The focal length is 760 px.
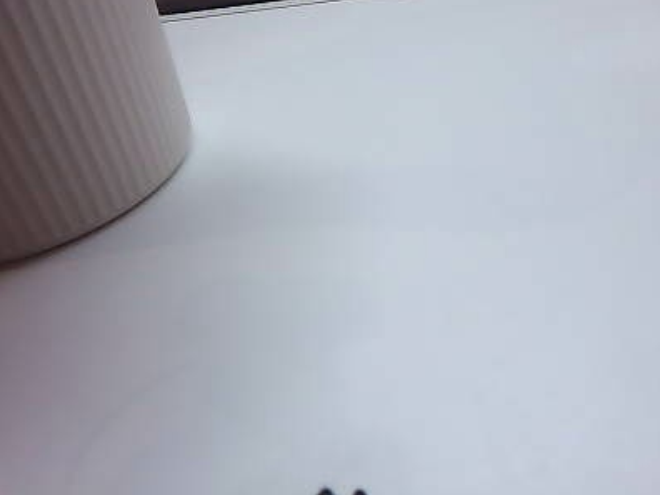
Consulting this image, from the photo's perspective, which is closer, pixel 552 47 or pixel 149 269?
pixel 149 269

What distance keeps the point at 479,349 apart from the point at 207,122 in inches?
11.53

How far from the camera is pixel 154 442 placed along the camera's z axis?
0.978 ft

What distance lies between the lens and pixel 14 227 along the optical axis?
415mm

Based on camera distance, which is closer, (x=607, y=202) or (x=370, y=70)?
(x=607, y=202)

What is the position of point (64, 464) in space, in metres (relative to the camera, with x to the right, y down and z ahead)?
(-0.098, 0.080, 0.301)

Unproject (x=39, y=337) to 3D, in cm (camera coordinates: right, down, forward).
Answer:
(-13.2, 4.1, 36.8)

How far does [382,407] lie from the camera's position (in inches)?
11.17

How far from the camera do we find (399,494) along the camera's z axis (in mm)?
253

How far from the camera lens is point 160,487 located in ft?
0.920

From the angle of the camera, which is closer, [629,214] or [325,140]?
[629,214]

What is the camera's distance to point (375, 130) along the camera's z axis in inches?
18.12

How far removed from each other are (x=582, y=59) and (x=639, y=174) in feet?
0.477

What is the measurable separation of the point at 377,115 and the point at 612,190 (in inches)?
6.71

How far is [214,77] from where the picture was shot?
1.917 feet

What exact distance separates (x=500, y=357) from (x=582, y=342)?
3.2cm

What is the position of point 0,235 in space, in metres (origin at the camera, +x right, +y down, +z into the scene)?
(-0.170, -0.007, 0.416)

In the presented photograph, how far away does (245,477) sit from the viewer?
0.900 feet

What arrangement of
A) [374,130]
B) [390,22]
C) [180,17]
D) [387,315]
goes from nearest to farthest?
[387,315] → [374,130] → [390,22] → [180,17]

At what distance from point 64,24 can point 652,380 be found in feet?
1.002

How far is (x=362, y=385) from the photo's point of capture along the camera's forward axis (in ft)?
0.969

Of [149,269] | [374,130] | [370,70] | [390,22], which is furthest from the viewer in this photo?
[390,22]

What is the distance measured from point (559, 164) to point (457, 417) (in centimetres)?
17.0
